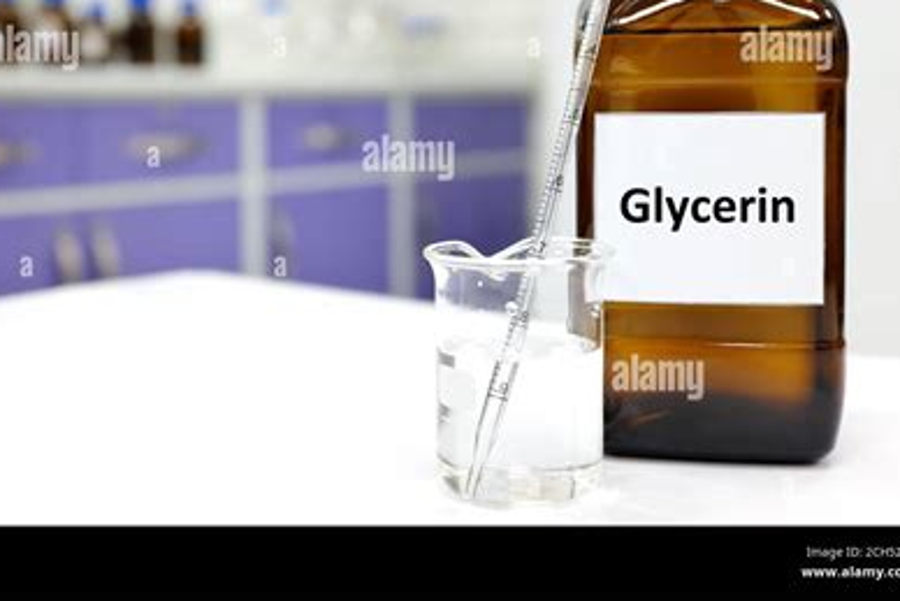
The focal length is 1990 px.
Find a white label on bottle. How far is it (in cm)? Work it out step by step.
Pixel: (710, 207)
Opposite edges: (597, 193), (822, 221)
Apparent span = √((822 - 597)² + (221 - 193)²) = 227 px
True span ≈ 6.2 cm
Distance from the camera = focal length × true span / apparent span = 1990 × 6.2 / 227 = 54.4 cm
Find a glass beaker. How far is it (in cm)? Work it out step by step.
Pixel: (543, 372)
Opposite edges: (518, 242), (527, 500)
Apparent span = √((527 - 518)² + (500 - 242)²) = 258 px
True span ≈ 6.8 cm
Distance from the camera = focal length × true span / apparent span = 1990 × 6.8 / 258 = 52.4 cm
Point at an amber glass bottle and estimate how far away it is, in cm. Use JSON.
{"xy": [722, 154], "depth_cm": 54.0}
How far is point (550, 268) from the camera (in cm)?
52.4
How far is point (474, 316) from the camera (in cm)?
53.6
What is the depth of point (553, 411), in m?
0.517
